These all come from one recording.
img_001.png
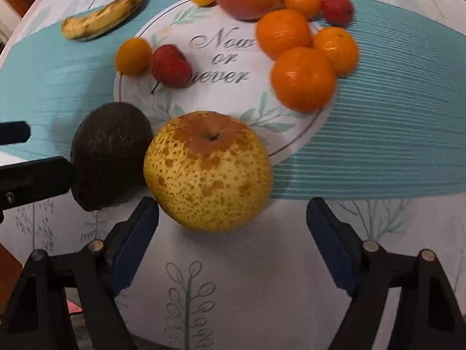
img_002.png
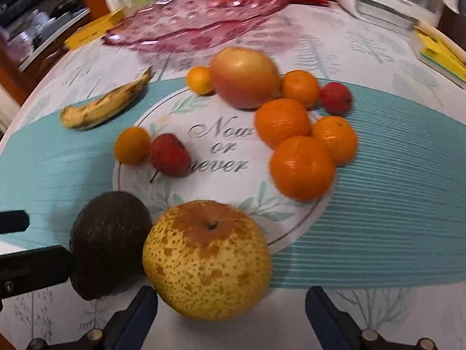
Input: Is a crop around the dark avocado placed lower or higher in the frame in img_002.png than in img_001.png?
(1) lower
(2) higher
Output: (1)
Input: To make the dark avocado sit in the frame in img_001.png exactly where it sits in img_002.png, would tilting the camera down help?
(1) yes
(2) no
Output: (2)
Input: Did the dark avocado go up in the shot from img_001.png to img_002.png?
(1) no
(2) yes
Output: (1)
